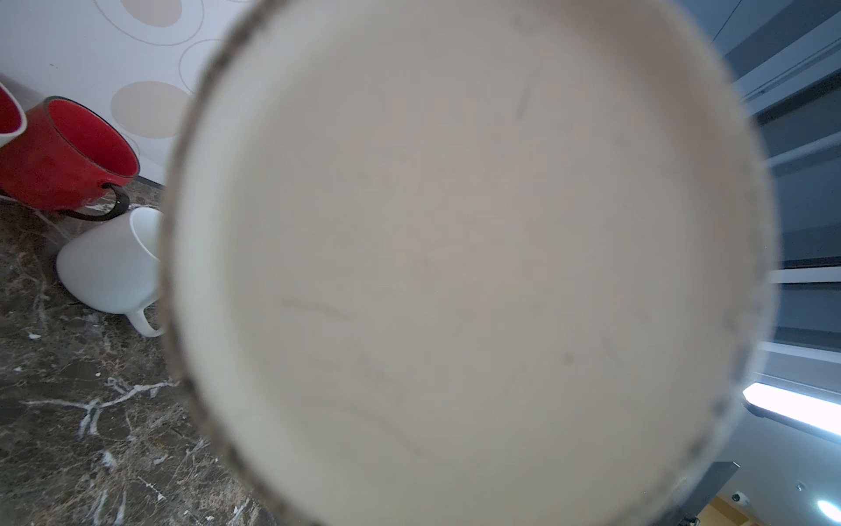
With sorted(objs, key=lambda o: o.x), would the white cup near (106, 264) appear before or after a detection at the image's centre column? before
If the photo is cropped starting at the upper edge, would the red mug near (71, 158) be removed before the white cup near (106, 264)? yes
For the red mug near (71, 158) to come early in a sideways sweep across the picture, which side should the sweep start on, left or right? left
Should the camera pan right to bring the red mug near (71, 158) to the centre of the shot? no
